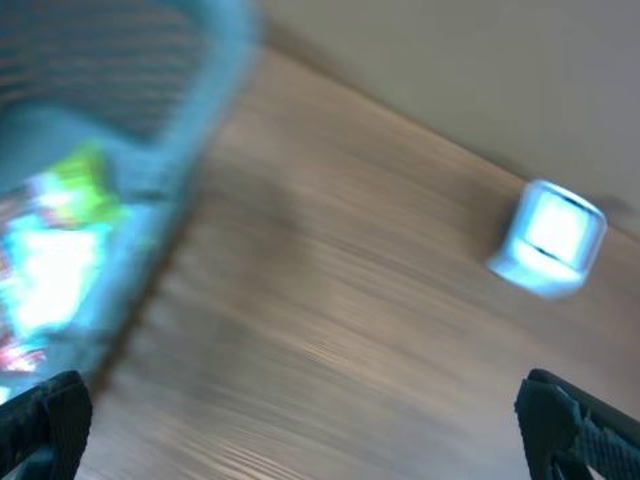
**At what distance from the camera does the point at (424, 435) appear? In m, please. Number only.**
0.518

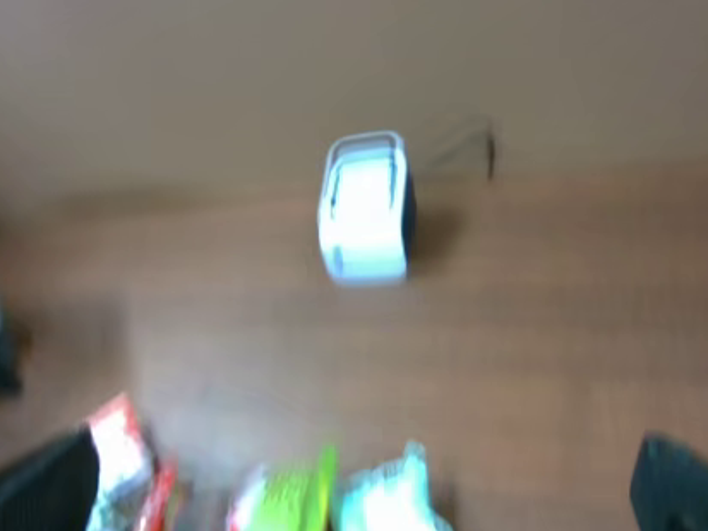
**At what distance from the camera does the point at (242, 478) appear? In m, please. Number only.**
0.452

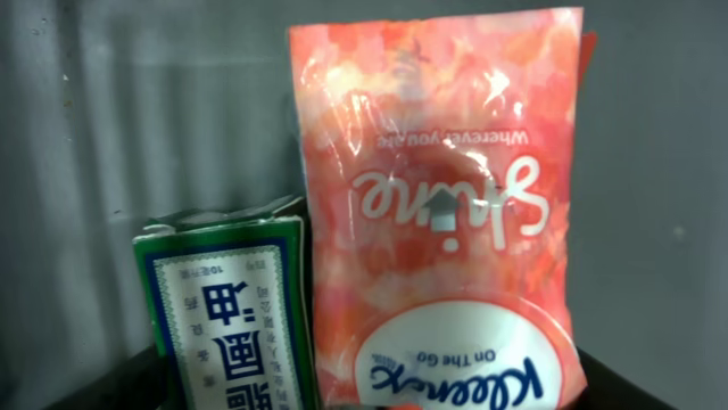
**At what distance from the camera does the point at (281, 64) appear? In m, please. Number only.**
0.097

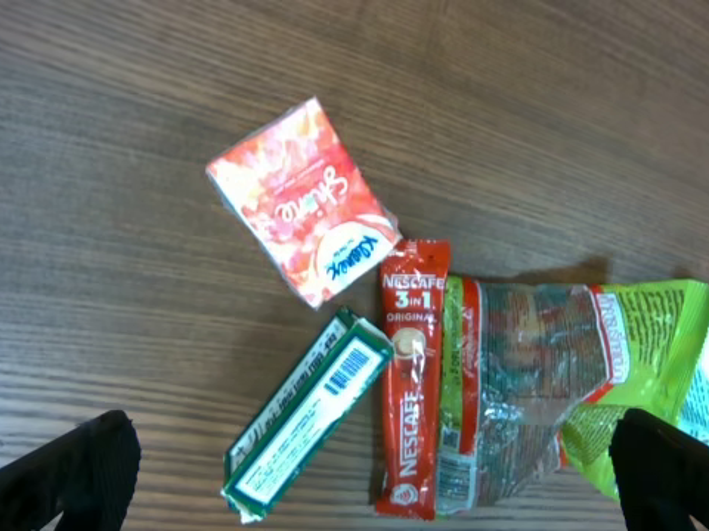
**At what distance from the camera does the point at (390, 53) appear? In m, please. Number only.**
0.224

